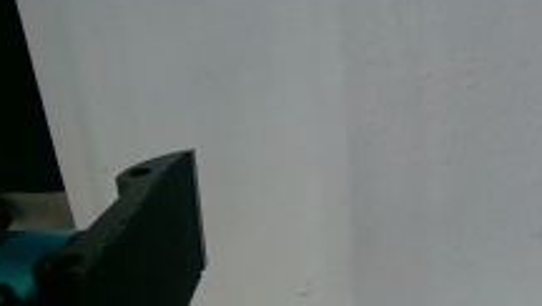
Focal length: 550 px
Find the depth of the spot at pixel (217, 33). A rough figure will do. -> About 9 inches from the camera.
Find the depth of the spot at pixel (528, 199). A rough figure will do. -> About 10 inches from the camera.
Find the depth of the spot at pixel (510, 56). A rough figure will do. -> About 9 inches from the camera.
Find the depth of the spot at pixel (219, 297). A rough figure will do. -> About 11 inches from the camera.
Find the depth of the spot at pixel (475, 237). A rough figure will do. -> About 10 inches from the camera.
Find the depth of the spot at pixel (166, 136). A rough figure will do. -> About 10 inches from the camera.
